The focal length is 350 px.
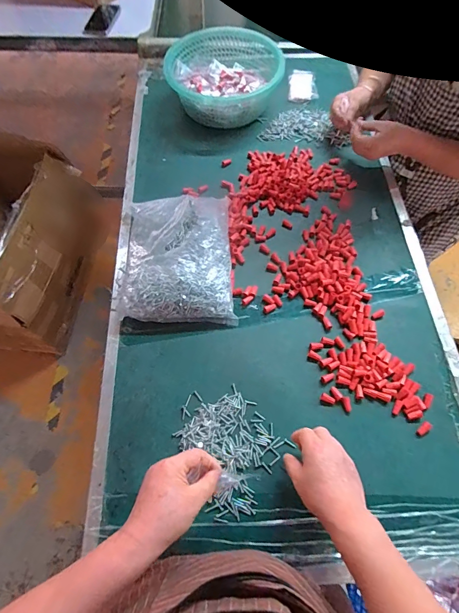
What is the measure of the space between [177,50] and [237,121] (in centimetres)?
22.7

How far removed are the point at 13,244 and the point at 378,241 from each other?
1016 mm

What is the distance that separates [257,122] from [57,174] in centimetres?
80.2

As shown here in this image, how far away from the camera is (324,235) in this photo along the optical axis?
0.70m

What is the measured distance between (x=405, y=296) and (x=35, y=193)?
4.007 feet

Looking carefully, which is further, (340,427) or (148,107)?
(148,107)

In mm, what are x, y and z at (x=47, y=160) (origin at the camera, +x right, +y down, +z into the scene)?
(-643, -516, 1223)

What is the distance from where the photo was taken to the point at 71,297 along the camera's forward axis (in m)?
1.36

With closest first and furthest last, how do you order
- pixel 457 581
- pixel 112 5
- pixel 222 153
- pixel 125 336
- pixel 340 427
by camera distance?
pixel 340 427 < pixel 125 336 < pixel 222 153 < pixel 457 581 < pixel 112 5

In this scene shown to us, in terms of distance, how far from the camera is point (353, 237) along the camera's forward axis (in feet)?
2.33

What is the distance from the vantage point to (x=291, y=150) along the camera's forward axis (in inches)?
32.47

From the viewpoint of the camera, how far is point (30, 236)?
1.11m

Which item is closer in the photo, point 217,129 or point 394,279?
point 394,279

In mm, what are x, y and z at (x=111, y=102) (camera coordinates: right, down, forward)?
(-728, -1252, 2135)

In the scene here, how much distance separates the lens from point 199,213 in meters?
0.65

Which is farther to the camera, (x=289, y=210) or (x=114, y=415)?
(x=289, y=210)

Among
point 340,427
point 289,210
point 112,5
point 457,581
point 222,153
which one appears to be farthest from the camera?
point 112,5

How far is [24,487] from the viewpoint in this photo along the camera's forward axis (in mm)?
1168

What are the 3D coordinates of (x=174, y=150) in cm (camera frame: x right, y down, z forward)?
(-13.0, -37.0, 82.6)

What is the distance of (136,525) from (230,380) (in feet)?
0.86

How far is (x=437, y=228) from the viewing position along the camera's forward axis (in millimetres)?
902

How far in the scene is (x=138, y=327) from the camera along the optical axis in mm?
619

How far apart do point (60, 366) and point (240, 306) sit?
992 mm
